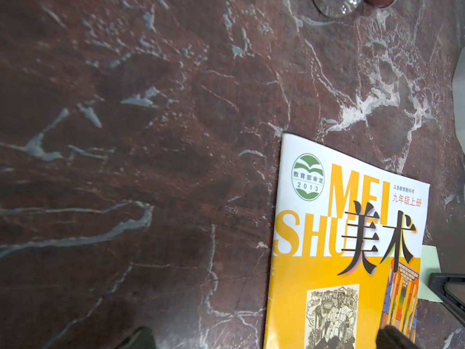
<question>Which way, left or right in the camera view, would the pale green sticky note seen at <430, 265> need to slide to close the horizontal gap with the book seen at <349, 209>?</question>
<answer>Left.</answer>
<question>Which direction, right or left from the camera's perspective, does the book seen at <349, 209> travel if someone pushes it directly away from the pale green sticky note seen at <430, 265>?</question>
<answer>Left.</answer>
